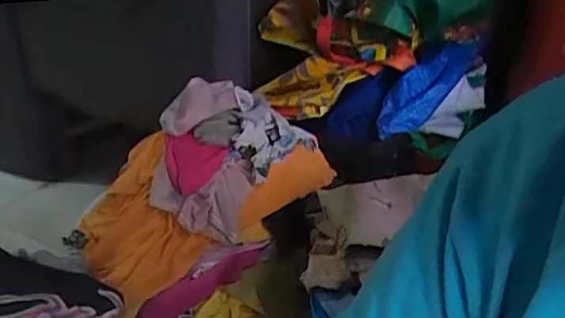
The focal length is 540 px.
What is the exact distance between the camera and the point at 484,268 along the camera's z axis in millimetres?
249

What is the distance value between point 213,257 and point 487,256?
686 millimetres

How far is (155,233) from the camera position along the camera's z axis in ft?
2.93

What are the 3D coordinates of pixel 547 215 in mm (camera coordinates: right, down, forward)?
(113, 24, 229)

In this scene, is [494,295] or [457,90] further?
[457,90]

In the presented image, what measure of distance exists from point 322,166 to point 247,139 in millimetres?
227

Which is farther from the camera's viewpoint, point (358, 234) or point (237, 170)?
point (237, 170)

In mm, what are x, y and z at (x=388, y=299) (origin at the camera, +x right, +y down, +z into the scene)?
(59, 79, 302)

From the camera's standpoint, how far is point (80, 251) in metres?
0.92

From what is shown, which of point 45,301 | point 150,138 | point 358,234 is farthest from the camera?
point 150,138

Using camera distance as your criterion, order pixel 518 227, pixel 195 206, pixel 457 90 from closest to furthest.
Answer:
pixel 518 227
pixel 195 206
pixel 457 90

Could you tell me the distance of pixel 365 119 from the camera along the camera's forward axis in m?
1.07

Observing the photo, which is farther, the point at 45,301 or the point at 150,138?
the point at 150,138

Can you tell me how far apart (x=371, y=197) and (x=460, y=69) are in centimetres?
43.5

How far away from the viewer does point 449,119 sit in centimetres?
118.0

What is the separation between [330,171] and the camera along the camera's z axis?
3.634ft

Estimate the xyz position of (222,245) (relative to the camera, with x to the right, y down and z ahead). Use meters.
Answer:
(-0.099, 0.144, 0.891)

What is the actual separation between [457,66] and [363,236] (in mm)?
531

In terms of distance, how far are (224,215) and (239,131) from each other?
143 mm

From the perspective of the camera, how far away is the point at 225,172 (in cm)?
90.3

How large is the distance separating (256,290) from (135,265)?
8.21 inches

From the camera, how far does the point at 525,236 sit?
234mm

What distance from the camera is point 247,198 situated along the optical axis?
35.54 inches
